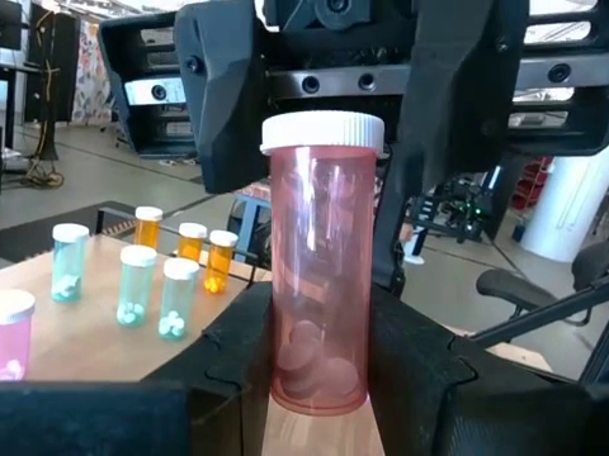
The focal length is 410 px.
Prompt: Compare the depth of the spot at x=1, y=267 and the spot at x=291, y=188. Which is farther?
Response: spot at x=1, y=267

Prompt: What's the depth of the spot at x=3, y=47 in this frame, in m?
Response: 3.55

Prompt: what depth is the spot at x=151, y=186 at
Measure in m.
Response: 4.39

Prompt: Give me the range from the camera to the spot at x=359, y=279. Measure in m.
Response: 0.09

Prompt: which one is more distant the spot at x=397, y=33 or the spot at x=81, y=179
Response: spot at x=81, y=179

